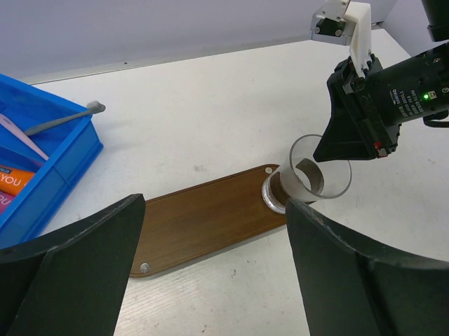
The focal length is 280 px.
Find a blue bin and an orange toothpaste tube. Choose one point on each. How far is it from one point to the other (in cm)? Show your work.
Blue bin: pixel (72, 145), depth ≈ 37.0 cm
Orange toothpaste tube: pixel (15, 178), depth ≈ 38.5 cm
Difference in the image plane ≈ 10.1 cm
Depth difference = 38.5 - 37.0 = 1.5 cm
Distance = √(difference in the image plane² + depth difference²) = √(10.1² + 1.5²) = 10.2 cm
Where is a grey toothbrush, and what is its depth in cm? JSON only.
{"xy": [95, 108], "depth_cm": 36.3}
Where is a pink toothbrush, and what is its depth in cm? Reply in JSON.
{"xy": [11, 124], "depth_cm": 44.1}
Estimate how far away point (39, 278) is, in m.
0.067
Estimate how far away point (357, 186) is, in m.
0.481
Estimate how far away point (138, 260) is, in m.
0.354
